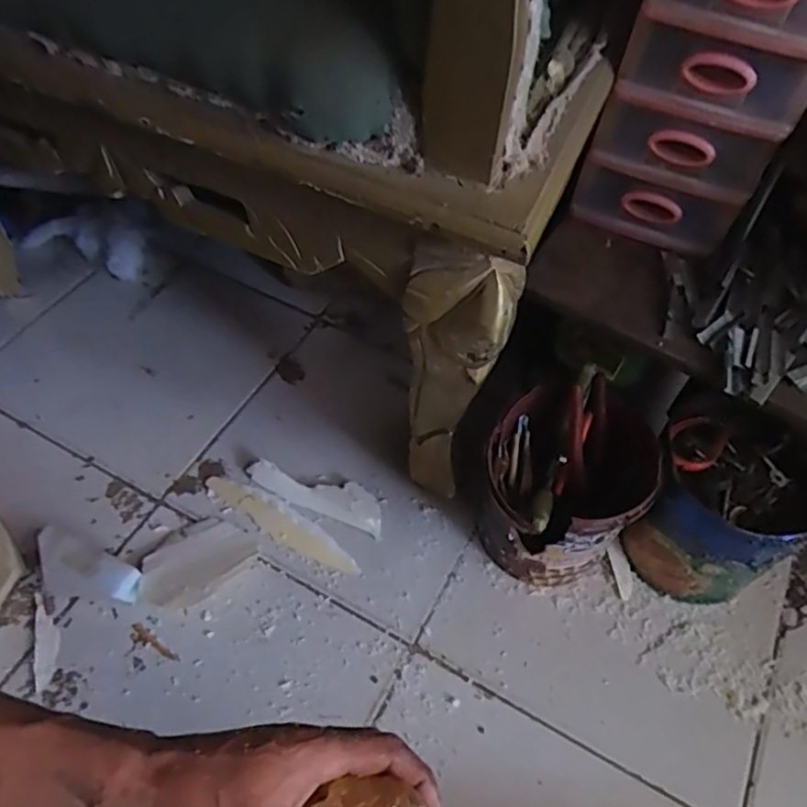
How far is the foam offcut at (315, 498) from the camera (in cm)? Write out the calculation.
Opposite edges: (251, 464), (381, 519)
Real size ≈ 14.9 cm
Size in pixels = √((381 − 251)² + (519 − 464)²) = 141 px
Focal length ≈ 650 px
Distance = focal length × real size ÷ size in pixels = 650 × 14.9 ÷ 141 = 68.7 cm
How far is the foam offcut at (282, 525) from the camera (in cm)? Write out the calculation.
Opposite edges: (213, 476), (355, 573)
Real size ≈ 17.6 cm
Size in pixels = √((355 − 213)² + (573 − 476)²) = 172 px
Distance = focal length × real size ÷ size in pixels = 650 × 17.6 ÷ 172 = 66.5 cm
